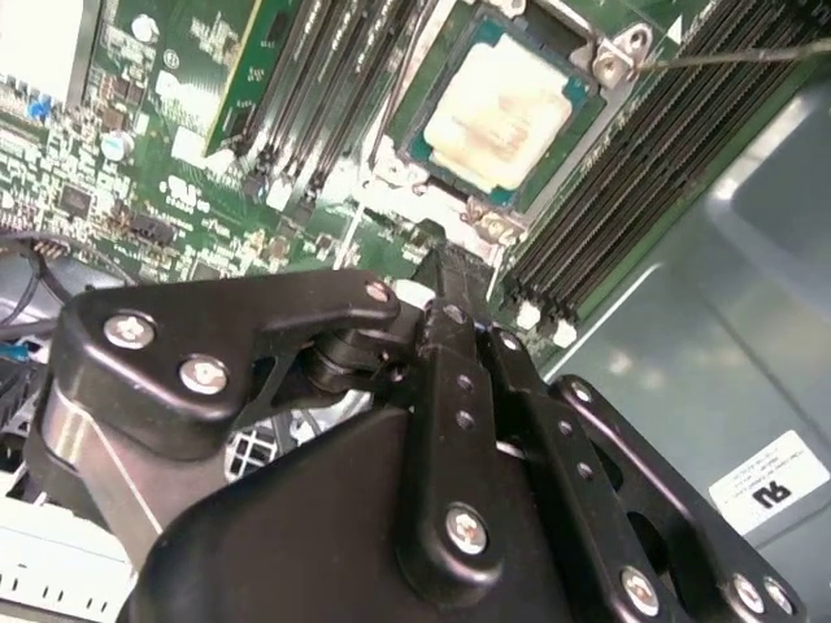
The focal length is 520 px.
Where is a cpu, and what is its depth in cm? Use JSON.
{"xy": [504, 110], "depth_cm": 18.2}
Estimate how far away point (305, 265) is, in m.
0.23
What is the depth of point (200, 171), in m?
0.20
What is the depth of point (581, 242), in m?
0.22
